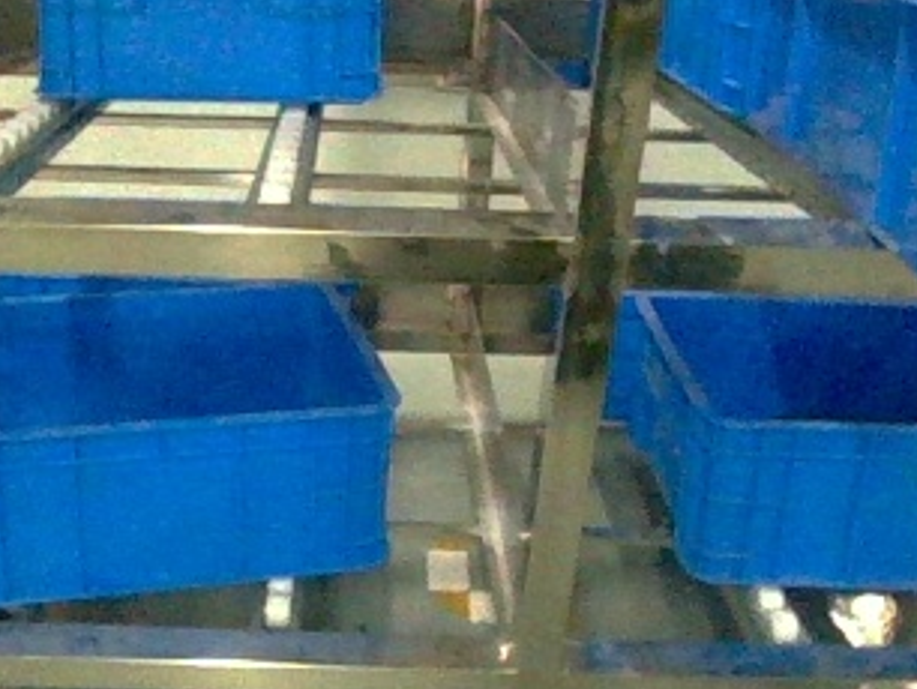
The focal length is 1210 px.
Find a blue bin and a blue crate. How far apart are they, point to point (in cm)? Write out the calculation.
Blue bin: pixel (202, 4), depth ≈ 104.6 cm
Blue crate: pixel (118, 444), depth ≈ 98.4 cm
Difference in the image plane ≈ 37.9 cm
Depth difference = 104.6 - 98.4 = 6.2 cm
Distance = √(difference in the image plane² + depth difference²) = √(37.9² + 6.2²) = 38.4 cm
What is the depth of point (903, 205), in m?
0.729
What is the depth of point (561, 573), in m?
0.937
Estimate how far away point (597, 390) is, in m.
0.858
